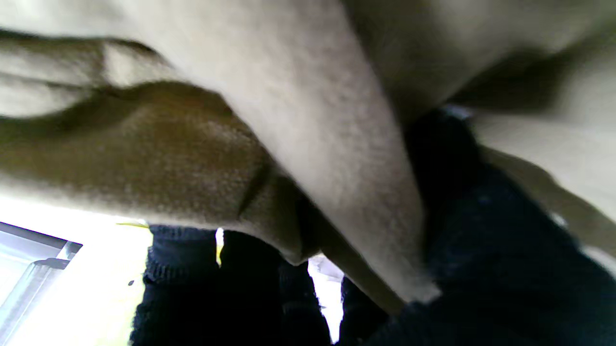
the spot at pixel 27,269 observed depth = 16.5 in
